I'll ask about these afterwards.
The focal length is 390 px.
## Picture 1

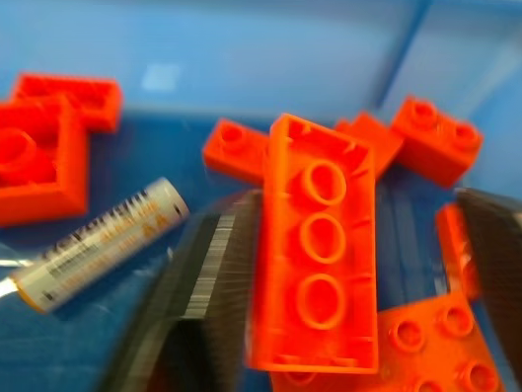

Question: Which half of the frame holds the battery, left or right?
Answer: Left

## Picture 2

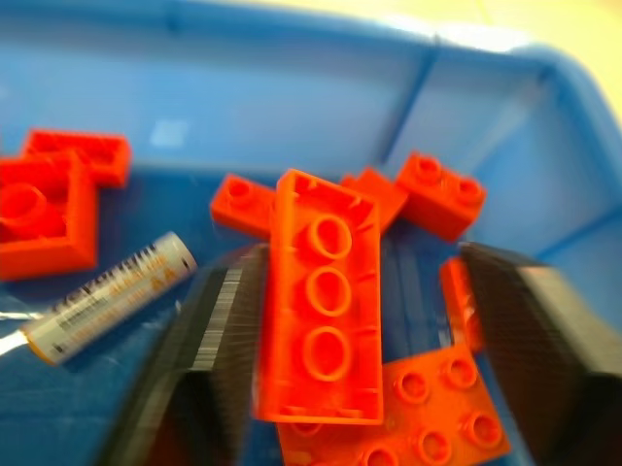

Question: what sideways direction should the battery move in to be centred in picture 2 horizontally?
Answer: Right

